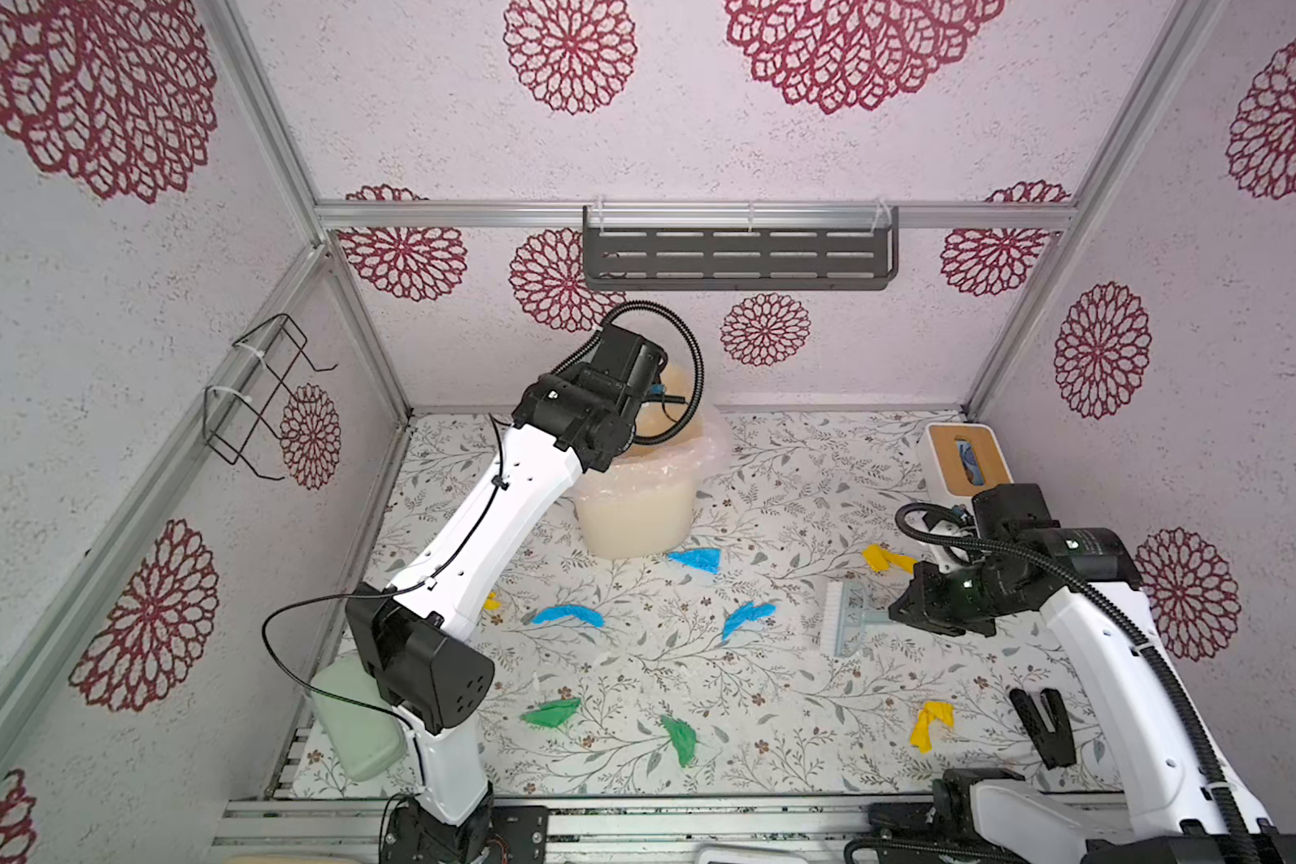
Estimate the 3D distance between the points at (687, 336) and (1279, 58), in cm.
72.5
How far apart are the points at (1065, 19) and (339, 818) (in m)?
1.38
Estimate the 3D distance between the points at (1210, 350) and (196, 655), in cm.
130.1
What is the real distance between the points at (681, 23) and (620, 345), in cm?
48.2
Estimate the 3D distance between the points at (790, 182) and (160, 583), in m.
0.98
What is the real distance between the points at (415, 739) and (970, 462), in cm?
99.0
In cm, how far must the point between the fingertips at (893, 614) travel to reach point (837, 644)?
11.0
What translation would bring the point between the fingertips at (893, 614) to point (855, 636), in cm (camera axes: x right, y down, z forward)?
0.9, 7.7, 17.8
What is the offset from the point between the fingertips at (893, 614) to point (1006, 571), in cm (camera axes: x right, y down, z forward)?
2.5, -8.8, -20.3
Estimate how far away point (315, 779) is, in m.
0.81
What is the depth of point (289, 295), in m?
0.87
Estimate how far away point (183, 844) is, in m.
0.72
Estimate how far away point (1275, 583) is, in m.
0.68
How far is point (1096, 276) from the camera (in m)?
0.94
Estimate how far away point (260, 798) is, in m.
0.83
